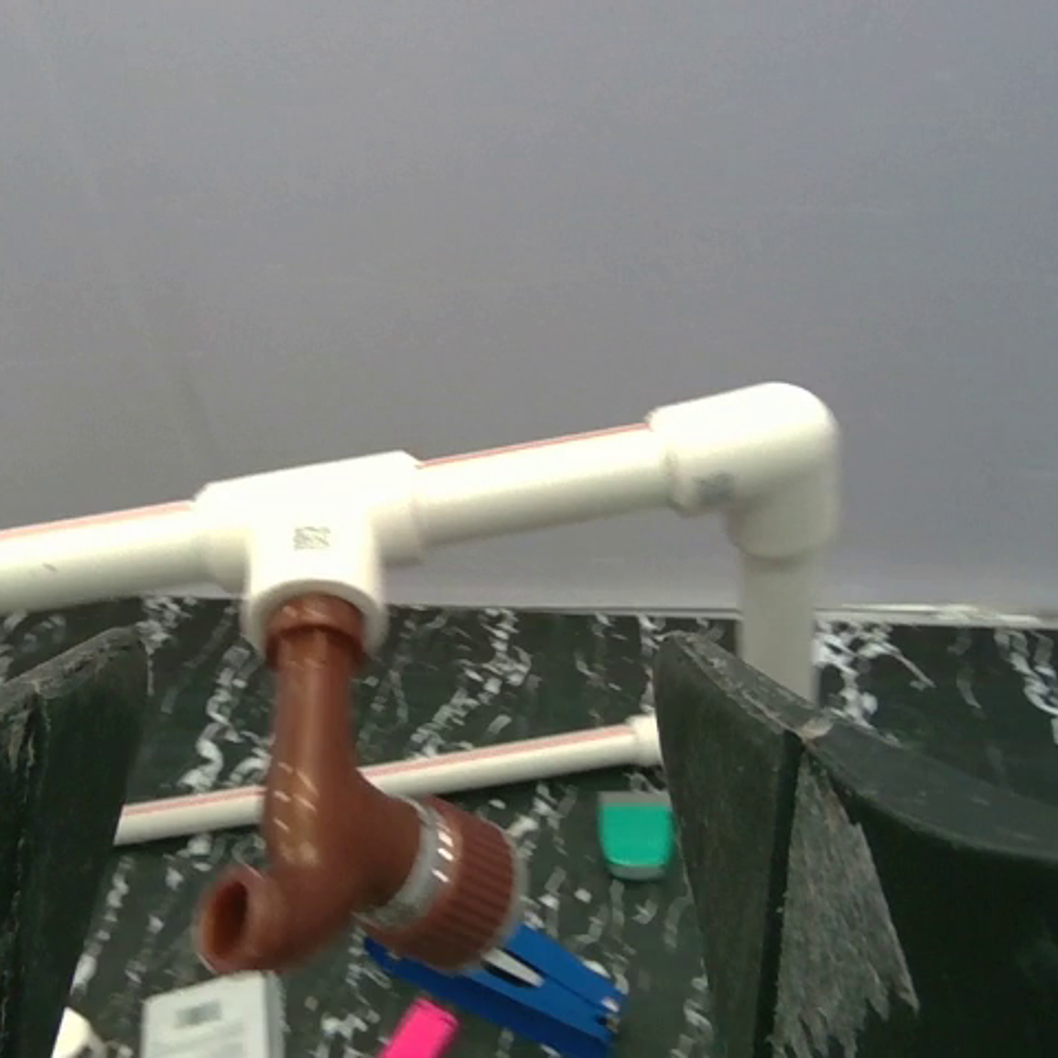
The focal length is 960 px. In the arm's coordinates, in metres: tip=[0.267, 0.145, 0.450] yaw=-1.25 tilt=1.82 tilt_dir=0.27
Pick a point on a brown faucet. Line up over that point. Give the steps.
Brown faucet: at (338, 827)
Where the gripper would land: below the image
Error right in the image ≈ -0.028 m
Error up in the image ≈ 0.022 m
Image right, in the arm's axes = (cos(yaw), sin(yaw)) = (cos(-1.25), sin(-1.25)) = (0.315, -0.949)
Image up, in the arm's axes = (-sin(yaw), cos(yaw)) = (0.949, 0.315)
Move = error right * image right + error up * image up = -0.028 * (0.315, -0.949) + 0.022 * (0.949, 0.315) = (0.012, 0.034) m
Target = tip + move = (0.267, 0.145) + (0.012, 0.034) = (0.279, 0.179) m
Distance to move = sqrt(0.012^2 + 0.034^2) = 0.036 m
Lined up already (within 0.02 m)? 0.036 >= 0.02, so no
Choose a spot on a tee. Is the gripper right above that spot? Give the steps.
Tee: at (309, 541)
Where the gripper would land: below the image
Error right in the image ≈ -0.036 m
Error up in the image ≈ 0.099 m
Image right, in the arm's axes = (cos(yaw), sin(yaw)) = (cos(-1.25), sin(-1.25)) = (0.315, -0.949)
Image up, in the arm's axes = (-sin(yaw), cos(yaw)) = (0.949, 0.315)
Move = error right * image right + error up * image up = -0.036 * (0.315, -0.949) + 0.099 * (0.949, 0.315) = (0.083, 0.065) m
Target = tip + move = (0.267, 0.145) + (0.083, 0.065) = (0.350, 0.210) m
Distance to move = sqrt(0.083^2 + 0.065^2) = 0.105 m
Lined up (within 0.02 m)? 0.105 >= 0.02, so no
